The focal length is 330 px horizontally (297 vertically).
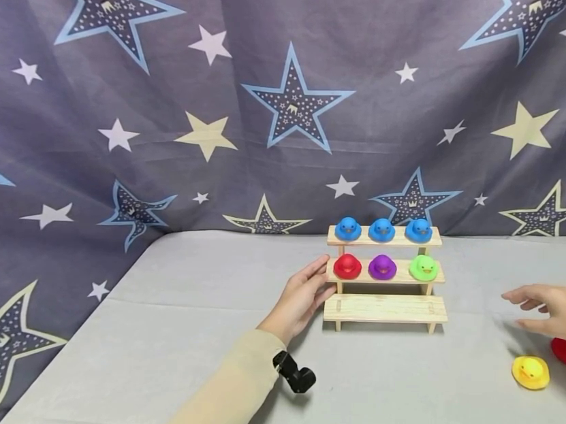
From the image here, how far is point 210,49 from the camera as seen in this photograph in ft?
1.865

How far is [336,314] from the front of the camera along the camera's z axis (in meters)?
0.537

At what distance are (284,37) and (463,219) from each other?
0.528 metres

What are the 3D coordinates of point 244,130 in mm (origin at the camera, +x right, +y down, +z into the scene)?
(-72, -173, 649)

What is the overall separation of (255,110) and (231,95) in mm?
54

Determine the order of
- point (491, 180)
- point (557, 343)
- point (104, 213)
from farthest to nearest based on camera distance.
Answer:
point (104, 213) > point (491, 180) > point (557, 343)

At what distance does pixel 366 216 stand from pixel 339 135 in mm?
228

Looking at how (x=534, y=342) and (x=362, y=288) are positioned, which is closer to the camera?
(x=534, y=342)

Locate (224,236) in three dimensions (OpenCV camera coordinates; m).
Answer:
(-0.134, 0.064, 0.828)

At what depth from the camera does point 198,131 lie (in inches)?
26.46

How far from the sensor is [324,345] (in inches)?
20.79

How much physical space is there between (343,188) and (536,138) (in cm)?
36.3

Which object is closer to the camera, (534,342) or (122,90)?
(534,342)

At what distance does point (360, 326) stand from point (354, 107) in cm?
41.1

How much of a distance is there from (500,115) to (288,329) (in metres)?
0.544

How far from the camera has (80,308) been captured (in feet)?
2.192

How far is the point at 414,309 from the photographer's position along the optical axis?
1.686 feet

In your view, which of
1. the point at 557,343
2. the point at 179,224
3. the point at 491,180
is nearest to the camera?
the point at 557,343

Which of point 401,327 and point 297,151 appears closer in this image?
point 401,327

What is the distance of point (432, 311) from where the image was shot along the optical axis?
50.5 centimetres

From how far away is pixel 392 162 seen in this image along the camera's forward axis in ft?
1.914

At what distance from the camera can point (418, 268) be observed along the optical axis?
1.662 feet

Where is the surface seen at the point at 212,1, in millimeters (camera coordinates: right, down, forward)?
(-106, -359, 523)
